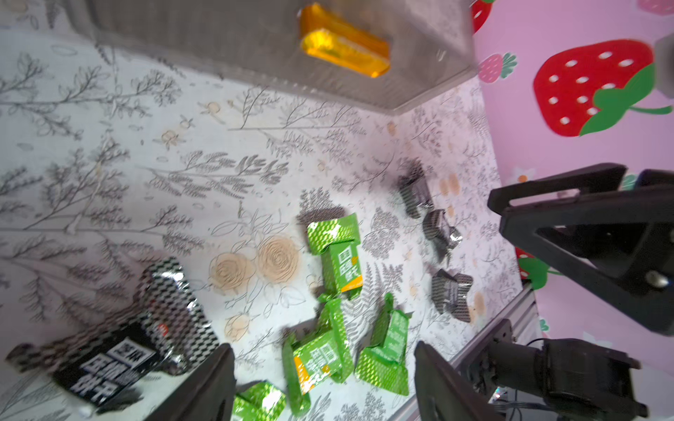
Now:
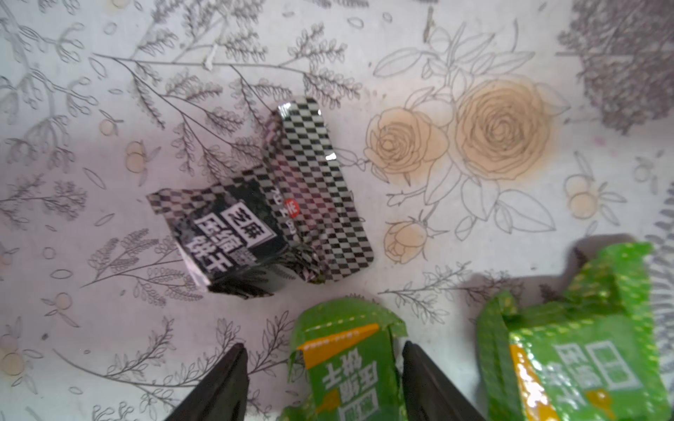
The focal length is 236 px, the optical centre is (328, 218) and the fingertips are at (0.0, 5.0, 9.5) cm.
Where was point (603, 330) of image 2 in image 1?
[325, 339]
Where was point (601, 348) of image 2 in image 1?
[325, 347]
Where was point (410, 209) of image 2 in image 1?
[239, 307]
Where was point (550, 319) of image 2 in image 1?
[309, 340]
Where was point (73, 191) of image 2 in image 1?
out of view
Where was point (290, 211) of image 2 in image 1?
[162, 333]
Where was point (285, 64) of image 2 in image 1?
[147, 229]
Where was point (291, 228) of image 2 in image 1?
[166, 344]
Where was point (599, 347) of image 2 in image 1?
[324, 347]
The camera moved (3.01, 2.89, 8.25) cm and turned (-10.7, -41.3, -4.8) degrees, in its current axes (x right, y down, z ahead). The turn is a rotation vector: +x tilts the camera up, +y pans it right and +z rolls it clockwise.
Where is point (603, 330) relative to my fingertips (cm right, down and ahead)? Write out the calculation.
In image 1: (325, 339)
Lens distortion: small
Without the rotation = (325, 339) rotated by (10.7, 41.3, 4.8) degrees = (509, 318)
Disparity in x = 509 − 603 = -94 px
Pixels from centre = 509 − 328 = 181 px
Depth = (focal length × move right − pixels from centre × move ahead) ÷ disparity = (236 × 3.01 − 181 × 8.25) ÷ (-94) = (710.36 − 1493.25) ÷ (-94) = -782.89 ÷ (-94) = 8.3 cm
Right of the camera ≈ 9.7 cm
Down from the camera ≈ 3.7 cm
From the fingertips = (right, down, depth) − fingertips = (9.7, 3.7, 8.3) − (0.0, 5.0, 9.5) = (9.7, -1.3, -1.2) cm
Between the fingers? no
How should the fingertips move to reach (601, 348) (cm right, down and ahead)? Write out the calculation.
In image 1: (325, 347)
Lens distortion: small
Without the rotation = (325, 347) rotated by (10.7, 41.3, 4.8) degrees = (507, 327)
Disparity in x = 507 − 601 = -94 px
Pixels from centre = 507 − 328 = 179 px
Depth = (focal length × move right − pixels from centre × move ahead) ÷ disparity = (236 × 3.01 − 179 × 8.25) ÷ (-94) = (710.36 − 1476.75) ÷ (-94) = -766.39 ÷ (-94) = 8.2 cm
Right of the camera ≈ 9.5 cm
Down from the camera ≈ 4.2 cm
From the fingertips = (right, down, depth) − fingertips = (9.5, 4.2, 8.2) − (0.0, 5.0, 9.5) = (9.5, -0.8, -1.3) cm
Between the fingers? no
